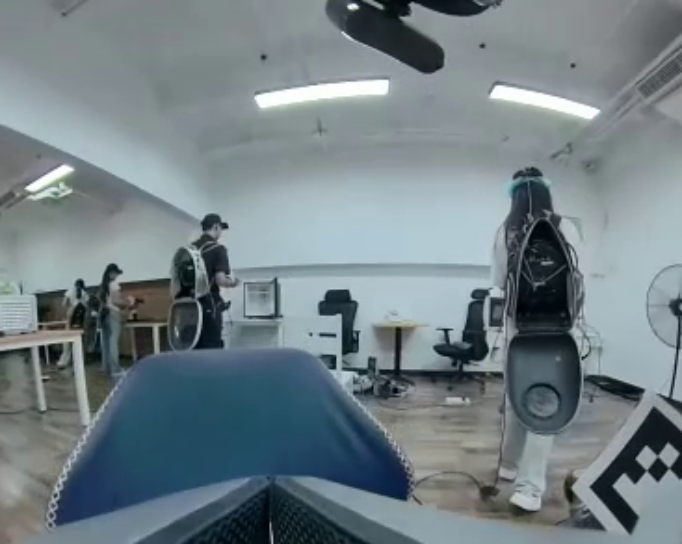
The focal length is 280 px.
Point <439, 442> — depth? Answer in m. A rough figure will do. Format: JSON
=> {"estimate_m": 1.6}
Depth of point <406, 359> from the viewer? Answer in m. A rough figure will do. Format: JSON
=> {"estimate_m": 3.5}
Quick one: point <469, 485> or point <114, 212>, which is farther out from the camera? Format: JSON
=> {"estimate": "point <114, 212>"}
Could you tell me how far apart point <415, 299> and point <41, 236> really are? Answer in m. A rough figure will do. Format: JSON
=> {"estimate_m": 6.8}
